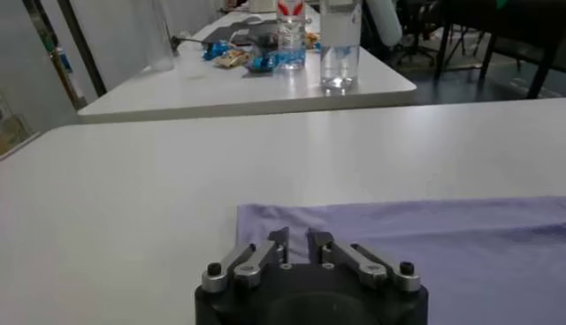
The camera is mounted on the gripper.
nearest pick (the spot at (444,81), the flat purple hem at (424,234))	the flat purple hem at (424,234)
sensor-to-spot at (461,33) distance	132.7 inches
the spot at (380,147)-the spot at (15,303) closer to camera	the spot at (15,303)
